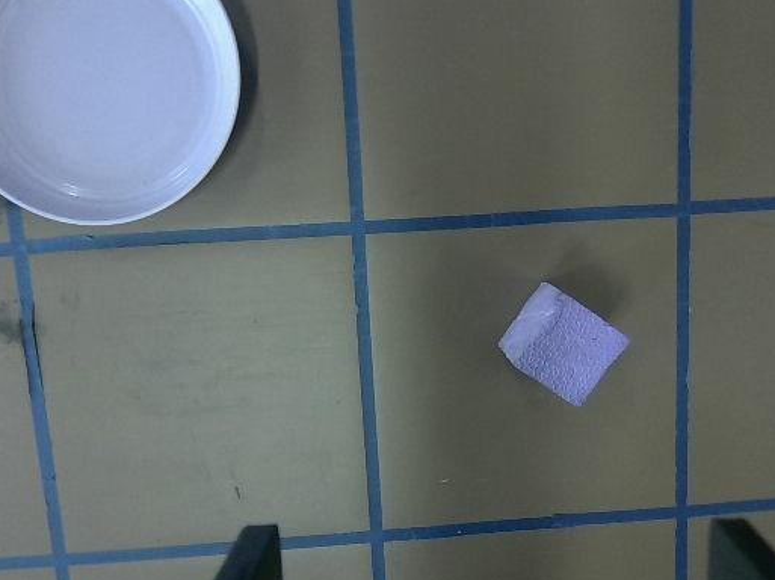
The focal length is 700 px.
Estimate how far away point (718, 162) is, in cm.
51.4
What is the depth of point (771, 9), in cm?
50.1
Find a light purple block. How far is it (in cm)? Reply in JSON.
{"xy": [556, 342], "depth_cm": 46.2}
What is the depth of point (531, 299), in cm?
51.0
